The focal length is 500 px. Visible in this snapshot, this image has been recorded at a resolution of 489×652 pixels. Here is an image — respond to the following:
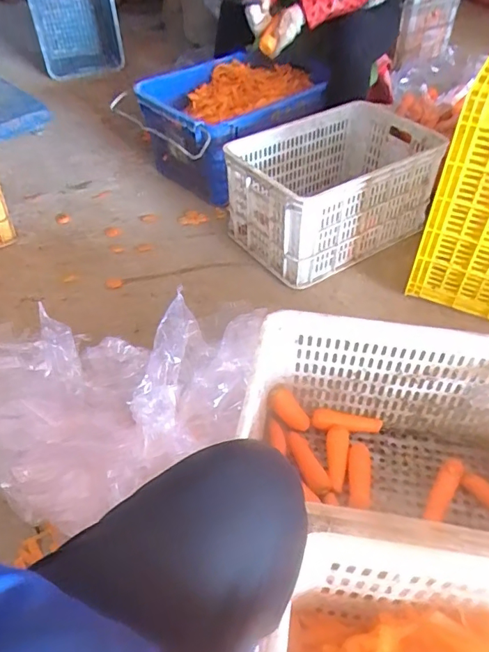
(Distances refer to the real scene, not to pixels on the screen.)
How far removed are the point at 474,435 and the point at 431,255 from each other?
0.43 metres

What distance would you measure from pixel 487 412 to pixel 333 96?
1.07 m

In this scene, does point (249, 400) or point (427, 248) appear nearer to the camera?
point (249, 400)

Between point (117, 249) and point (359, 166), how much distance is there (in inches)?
32.17

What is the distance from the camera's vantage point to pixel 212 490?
0.44m

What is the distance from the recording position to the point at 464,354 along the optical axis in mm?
846

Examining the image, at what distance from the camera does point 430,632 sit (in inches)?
22.98

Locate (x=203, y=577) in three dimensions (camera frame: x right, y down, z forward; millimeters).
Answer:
(-33, 205, 406)

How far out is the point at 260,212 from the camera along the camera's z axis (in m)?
1.31

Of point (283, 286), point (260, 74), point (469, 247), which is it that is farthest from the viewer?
point (260, 74)

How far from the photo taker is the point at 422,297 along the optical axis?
1.27 meters

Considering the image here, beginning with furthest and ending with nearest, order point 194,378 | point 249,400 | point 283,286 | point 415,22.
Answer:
point 415,22 → point 283,286 → point 194,378 → point 249,400

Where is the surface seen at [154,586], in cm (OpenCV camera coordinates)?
(-7.3, 21.3, 40.5)

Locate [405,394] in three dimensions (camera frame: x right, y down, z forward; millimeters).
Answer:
(305, 130, 942)

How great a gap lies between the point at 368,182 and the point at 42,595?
1.14m

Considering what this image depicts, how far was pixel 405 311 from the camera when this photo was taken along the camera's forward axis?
4.387 feet

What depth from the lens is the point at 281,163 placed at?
4.786ft

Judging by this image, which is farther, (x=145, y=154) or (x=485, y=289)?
(x=145, y=154)

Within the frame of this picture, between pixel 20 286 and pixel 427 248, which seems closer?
pixel 427 248

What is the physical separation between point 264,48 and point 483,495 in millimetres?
1332

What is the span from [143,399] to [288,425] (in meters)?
0.36

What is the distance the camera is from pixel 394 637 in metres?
0.59

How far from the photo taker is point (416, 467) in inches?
37.49
